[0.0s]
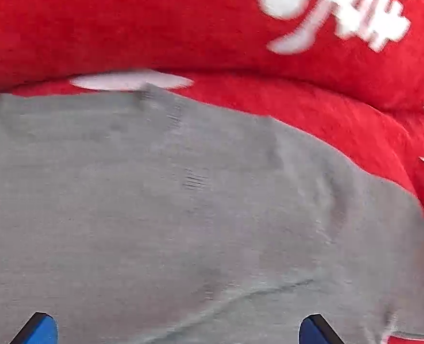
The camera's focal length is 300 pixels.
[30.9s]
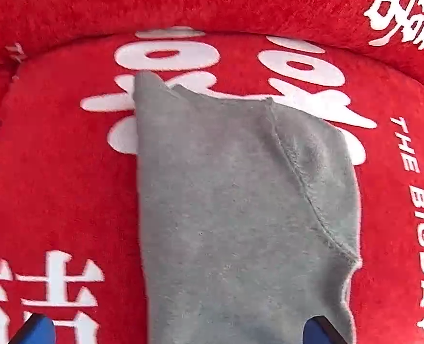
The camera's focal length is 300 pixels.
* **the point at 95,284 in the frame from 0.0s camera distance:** 15 centimetres
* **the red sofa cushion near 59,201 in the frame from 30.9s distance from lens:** 29 centimetres
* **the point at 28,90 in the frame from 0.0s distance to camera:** 22 centimetres
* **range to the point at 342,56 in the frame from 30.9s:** 45 centimetres
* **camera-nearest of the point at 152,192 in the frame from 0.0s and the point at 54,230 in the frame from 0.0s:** The point at 54,230 in the frame from 0.0s
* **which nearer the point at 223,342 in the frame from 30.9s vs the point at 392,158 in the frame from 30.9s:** The point at 223,342 in the frame from 30.9s
